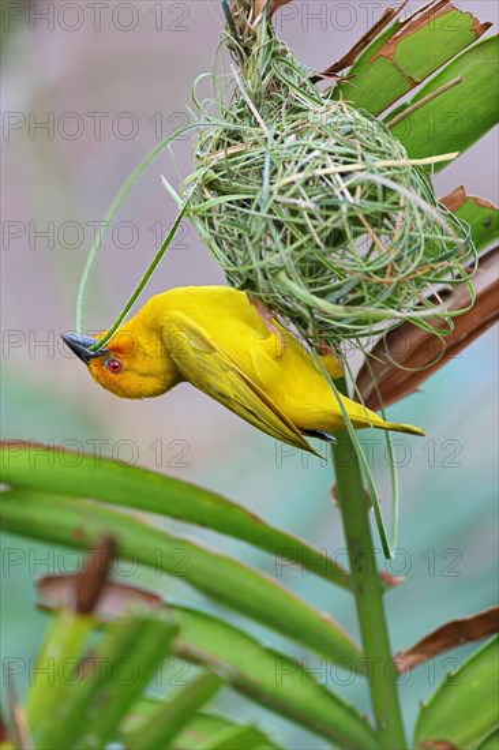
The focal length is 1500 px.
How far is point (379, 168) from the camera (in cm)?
51.8
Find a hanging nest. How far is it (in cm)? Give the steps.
Position in the image: (316, 202)
Edges: (216, 77), (439, 333)
Size in the image = √((439 - 216)² + (333 - 77)²) = 340 px
Real size ≈ 12.0 cm
Depth = focal length · real size / size in the image = 1500 · 12.0 / 340 = 52.9 cm
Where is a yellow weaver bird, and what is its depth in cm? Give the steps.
Position in the image: (227, 363)
Edges: (63, 336), (423, 434)
Size in the image = √((423 - 63)² + (434 - 336)²) = 373 px
Real size ≈ 14.8 cm
Depth = focal length · real size / size in the image = 1500 · 14.8 / 373 = 59.5 cm
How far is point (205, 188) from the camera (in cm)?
54.3
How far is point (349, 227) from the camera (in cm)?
52.0
